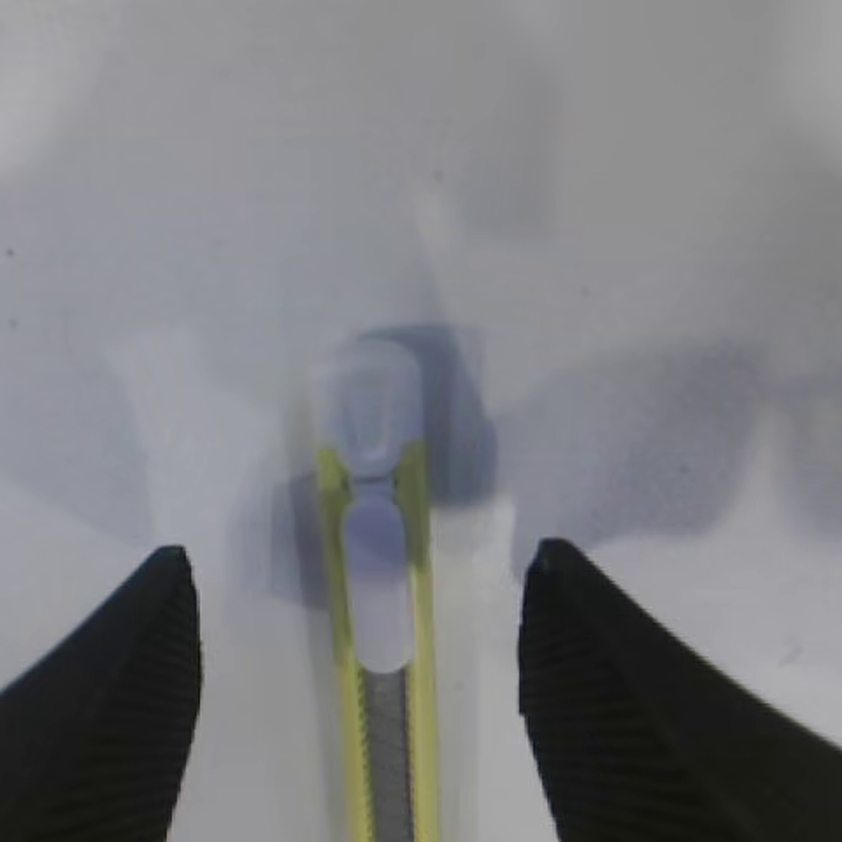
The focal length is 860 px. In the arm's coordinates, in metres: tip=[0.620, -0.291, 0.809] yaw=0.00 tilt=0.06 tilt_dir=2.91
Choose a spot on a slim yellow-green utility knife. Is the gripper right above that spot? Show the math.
Slim yellow-green utility knife: at (379, 704)
Spot straight below the gripper: (353, 568)
Error right in the image: about 0.005 m
Error up in the image: about -0.025 m
Image right, in the arm's axes = (cos(yaw), sin(yaw)) = (cos(0.00), sin(0.00)) = (1.000, 0.000)
Image up, in the arm's axes = (-sin(yaw), cos(yaw)) = (0.000, 1.000)
Move = error right * image right + error up * image up = 0.005 * (1.000, 0.000) + (-0.025) * (0.000, 1.000) = (0.005, -0.025) m
Goal = tip + move = (0.620, -0.291) + (0.005, -0.025) = (0.625, -0.316) m
Length of the move = sqrt(0.005^2 + (-0.025)^2) = 0.025 m
Lined up (within 0.02 m)? 0.025 >= 0.02, so no
